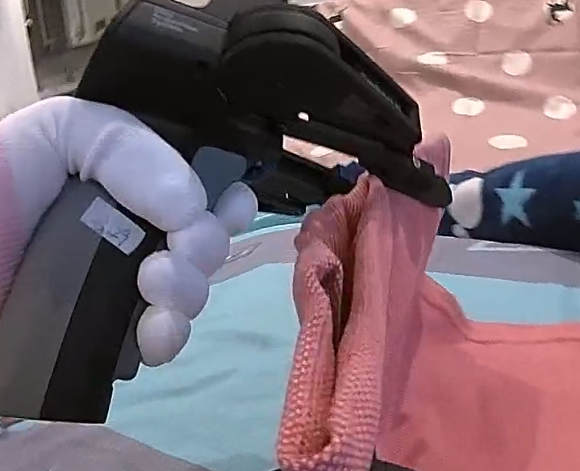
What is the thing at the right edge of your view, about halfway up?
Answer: Dark blue fabric with light blue stars
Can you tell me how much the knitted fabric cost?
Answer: I can't tell what it cost just from looking at it.
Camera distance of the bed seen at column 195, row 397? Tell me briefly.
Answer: About 326 mm.
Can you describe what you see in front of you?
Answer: A white-gloved hand holds a black and grey gripper that is pinching a folded piece of coral-pink knitted fabric. Below and behind it are a light blue and grey cloth surface, more coral fabric and a dark blue item with light stars. A pink cloth with white dots fills the upper right of the background.
